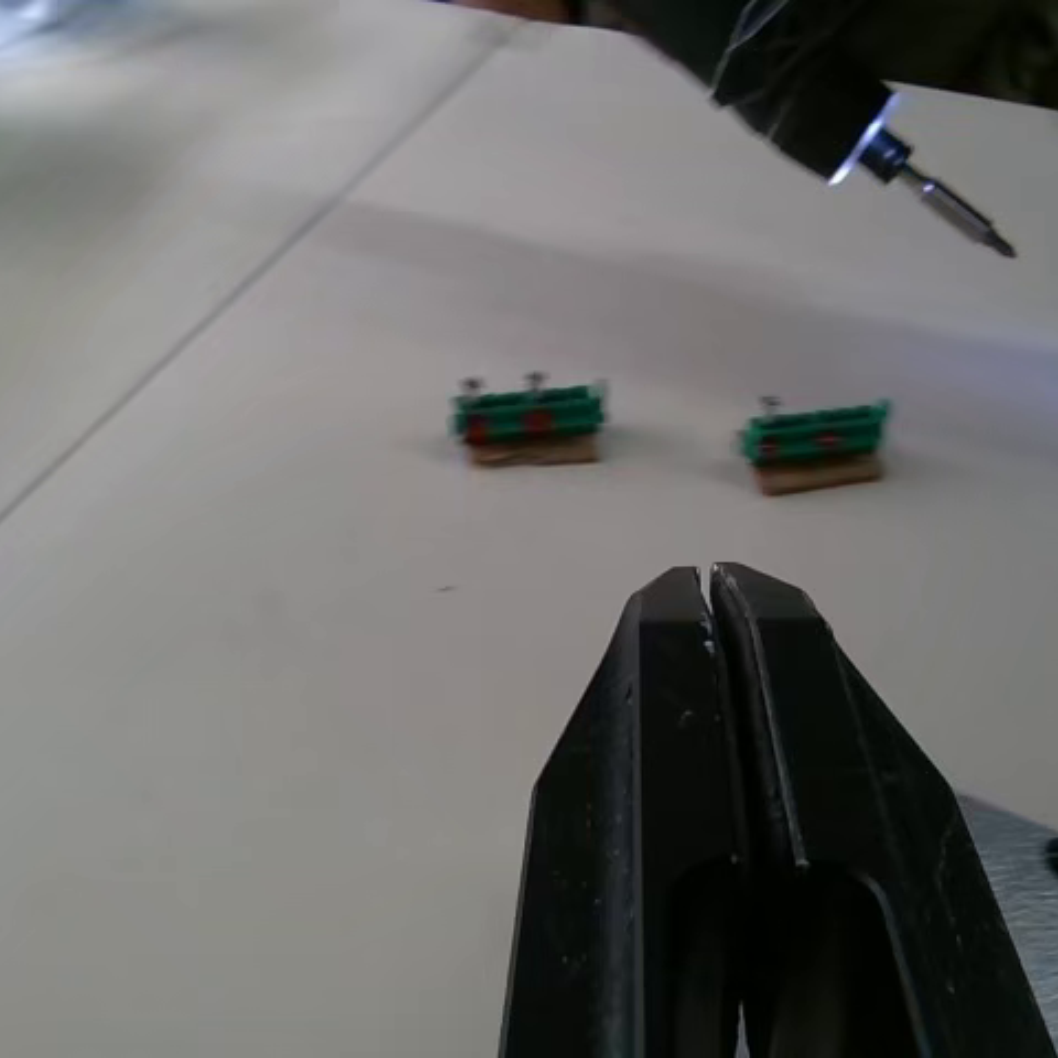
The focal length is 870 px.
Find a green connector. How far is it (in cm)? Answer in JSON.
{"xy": [838, 430], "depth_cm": 27.3}
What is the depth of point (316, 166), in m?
0.40
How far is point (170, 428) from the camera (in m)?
0.28
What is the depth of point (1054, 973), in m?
0.12
